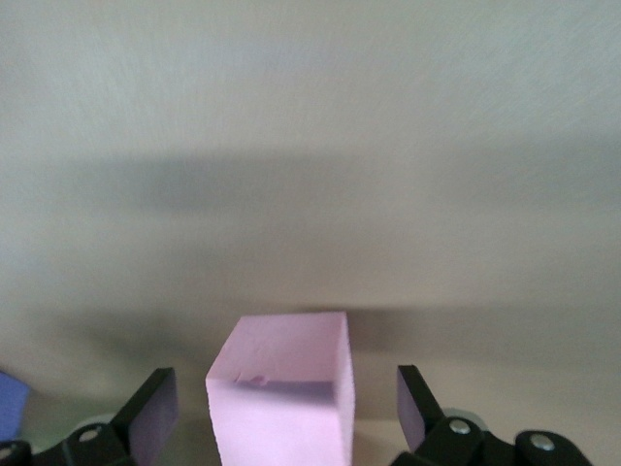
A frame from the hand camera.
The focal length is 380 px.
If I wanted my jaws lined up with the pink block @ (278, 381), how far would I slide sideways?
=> Left: 0.3 cm.
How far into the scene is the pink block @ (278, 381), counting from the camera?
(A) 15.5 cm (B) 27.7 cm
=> A
